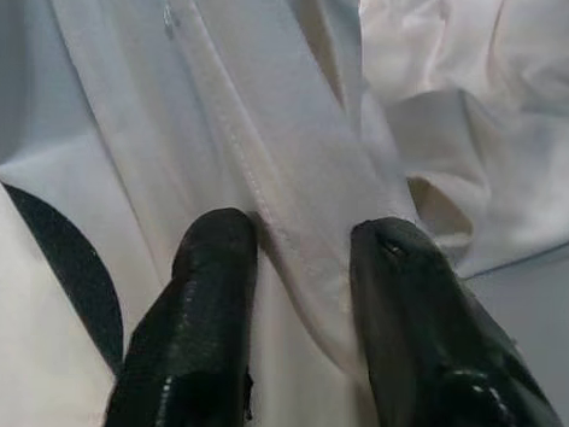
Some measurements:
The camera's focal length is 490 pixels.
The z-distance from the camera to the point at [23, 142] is 0.120 meters.
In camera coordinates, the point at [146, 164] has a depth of 0.113 meters.
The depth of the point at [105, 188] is 0.125 meters.
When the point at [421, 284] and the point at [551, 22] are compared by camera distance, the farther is the point at [551, 22].
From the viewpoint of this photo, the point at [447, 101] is 0.174 meters away.
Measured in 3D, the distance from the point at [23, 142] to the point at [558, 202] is 0.146 meters.
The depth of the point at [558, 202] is 0.140 meters.
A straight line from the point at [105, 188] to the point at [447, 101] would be 0.120 meters long.
